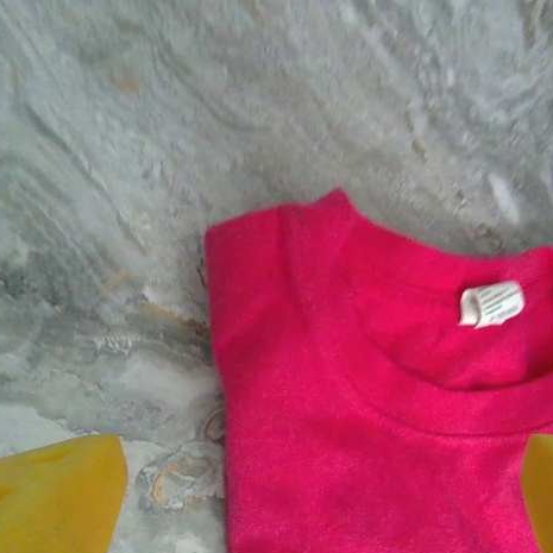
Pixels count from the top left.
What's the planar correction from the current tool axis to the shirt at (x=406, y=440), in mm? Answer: right 36, down 74
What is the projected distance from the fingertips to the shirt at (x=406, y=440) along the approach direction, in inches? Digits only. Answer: 3.3
